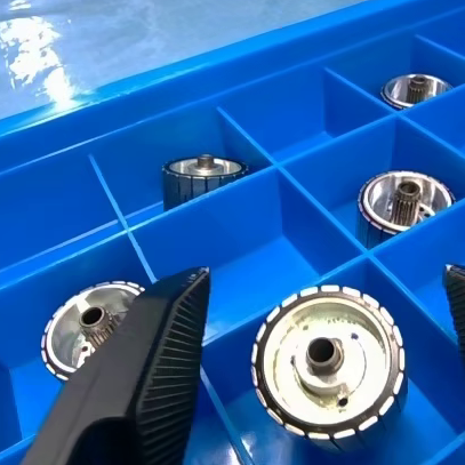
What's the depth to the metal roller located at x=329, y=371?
11.3 centimeters
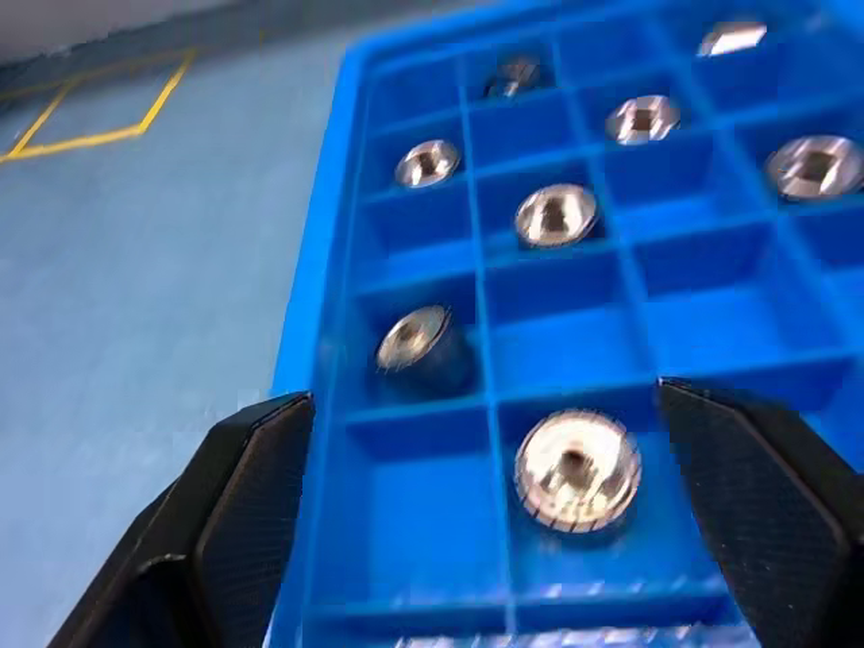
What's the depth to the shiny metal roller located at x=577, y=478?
15.7 centimeters
